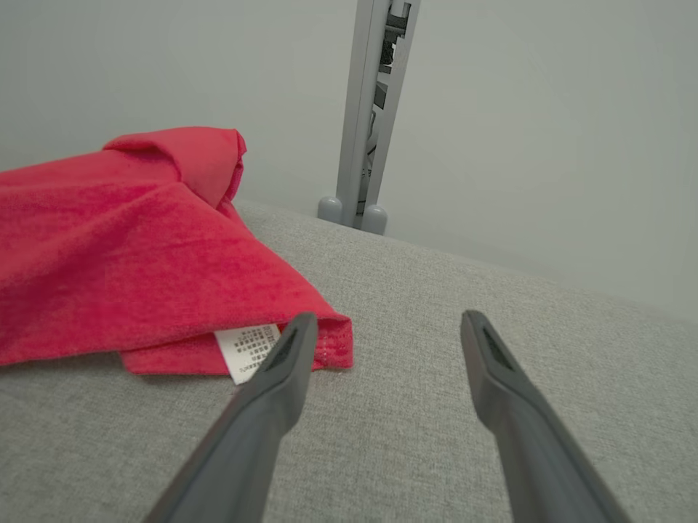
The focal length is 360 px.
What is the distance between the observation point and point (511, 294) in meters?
0.257

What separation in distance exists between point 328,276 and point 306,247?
0.121 ft

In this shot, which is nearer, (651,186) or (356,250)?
(356,250)

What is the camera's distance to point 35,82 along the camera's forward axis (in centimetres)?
58.0

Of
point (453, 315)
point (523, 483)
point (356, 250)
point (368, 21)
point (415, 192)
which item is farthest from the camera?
point (415, 192)

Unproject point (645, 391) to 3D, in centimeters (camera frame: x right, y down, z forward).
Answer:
(18.1, 7.9, 19.5)

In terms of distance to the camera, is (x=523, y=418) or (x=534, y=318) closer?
(x=523, y=418)

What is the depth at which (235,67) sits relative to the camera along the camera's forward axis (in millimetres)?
500

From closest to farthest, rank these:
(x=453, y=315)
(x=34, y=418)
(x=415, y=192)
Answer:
(x=34, y=418), (x=453, y=315), (x=415, y=192)

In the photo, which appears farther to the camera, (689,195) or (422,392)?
(689,195)

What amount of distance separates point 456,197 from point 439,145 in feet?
0.274

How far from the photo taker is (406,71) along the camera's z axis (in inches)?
18.32

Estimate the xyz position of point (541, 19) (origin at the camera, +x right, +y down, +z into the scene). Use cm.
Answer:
(21.3, -27.0, 39.4)

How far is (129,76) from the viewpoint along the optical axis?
541mm

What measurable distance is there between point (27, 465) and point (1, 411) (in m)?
0.028

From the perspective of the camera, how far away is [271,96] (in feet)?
1.681

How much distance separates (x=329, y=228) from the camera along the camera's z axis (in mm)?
292

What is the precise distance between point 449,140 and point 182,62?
371 millimetres

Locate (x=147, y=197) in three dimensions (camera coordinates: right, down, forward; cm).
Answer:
(-8.3, -2.6, 15.9)

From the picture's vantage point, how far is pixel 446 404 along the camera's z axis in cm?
16.7

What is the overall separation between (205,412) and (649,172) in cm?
57.4

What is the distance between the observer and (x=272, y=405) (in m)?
0.077

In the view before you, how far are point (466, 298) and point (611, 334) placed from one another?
11.1cm
